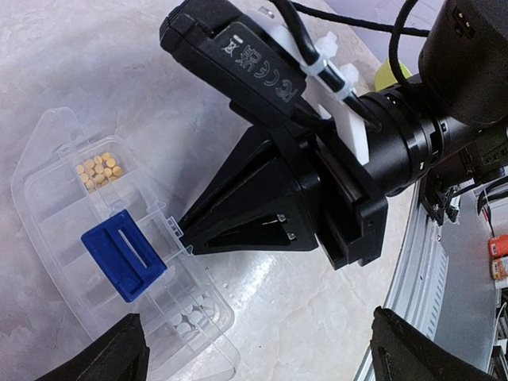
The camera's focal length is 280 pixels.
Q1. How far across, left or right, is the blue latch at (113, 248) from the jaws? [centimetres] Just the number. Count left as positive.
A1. 6

